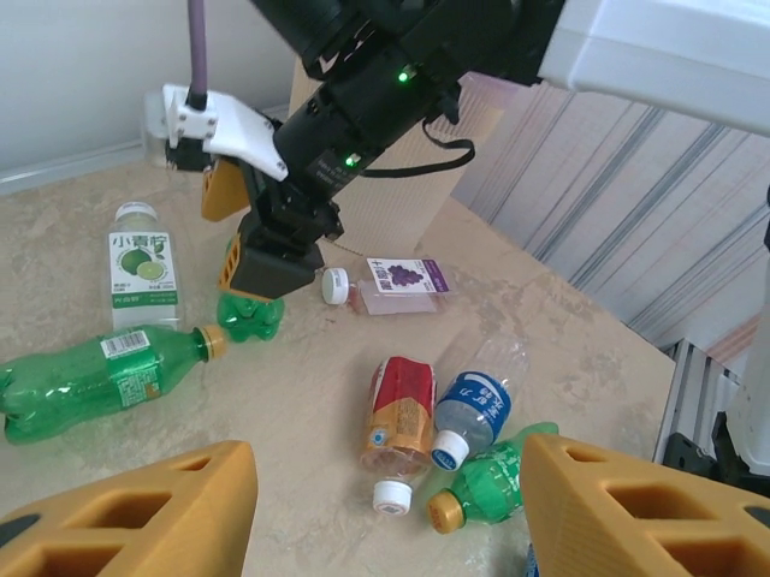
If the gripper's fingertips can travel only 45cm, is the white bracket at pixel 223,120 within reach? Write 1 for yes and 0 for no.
1
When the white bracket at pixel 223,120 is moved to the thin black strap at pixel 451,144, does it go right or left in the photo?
right
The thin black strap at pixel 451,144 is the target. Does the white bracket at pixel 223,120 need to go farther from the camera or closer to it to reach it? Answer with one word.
farther
